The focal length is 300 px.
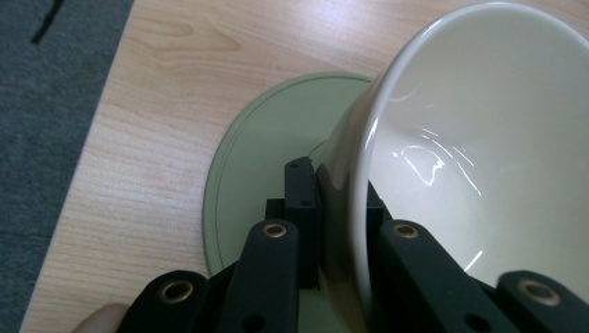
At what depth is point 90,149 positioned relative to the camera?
124 mm

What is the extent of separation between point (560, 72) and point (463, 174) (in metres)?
0.06

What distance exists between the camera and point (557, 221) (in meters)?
0.15

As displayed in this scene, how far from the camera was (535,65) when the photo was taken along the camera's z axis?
0.418 ft

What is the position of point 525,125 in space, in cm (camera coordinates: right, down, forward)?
(12.0, -2.1, 15.5)

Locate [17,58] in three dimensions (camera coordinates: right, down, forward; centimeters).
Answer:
(-65.5, -25.5, 70.8)

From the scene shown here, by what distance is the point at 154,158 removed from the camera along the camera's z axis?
0.428 ft

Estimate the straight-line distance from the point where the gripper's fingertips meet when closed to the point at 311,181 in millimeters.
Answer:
21

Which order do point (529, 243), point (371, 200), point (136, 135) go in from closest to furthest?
point (371, 200) < point (136, 135) < point (529, 243)

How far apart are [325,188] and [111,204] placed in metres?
0.09

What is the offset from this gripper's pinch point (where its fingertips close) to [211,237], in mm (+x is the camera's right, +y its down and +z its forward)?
(-44, 22, 11)

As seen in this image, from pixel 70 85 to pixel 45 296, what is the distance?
0.81 meters

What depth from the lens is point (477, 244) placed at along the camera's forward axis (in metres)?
0.16

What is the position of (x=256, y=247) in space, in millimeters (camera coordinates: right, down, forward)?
(-8, 18, 67)

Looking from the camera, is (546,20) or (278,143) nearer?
(546,20)

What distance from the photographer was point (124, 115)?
0.13 m

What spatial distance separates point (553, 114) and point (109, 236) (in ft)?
0.68

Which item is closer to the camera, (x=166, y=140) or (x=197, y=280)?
(x=197, y=280)

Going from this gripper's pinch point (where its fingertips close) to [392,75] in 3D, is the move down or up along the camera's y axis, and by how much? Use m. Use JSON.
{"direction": "up", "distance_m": 0.032}

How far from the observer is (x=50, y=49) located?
0.74 meters

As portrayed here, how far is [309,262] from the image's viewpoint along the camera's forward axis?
0.08 m

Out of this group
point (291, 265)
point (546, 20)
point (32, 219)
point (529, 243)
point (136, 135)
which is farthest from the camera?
point (32, 219)

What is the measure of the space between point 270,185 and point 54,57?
2.873 ft

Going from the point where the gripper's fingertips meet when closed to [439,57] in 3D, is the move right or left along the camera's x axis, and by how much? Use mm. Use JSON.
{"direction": "right", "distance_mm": 49}

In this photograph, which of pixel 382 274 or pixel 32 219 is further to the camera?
pixel 32 219

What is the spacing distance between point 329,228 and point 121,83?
4.59 inches

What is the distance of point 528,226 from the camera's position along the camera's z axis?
6.28 inches
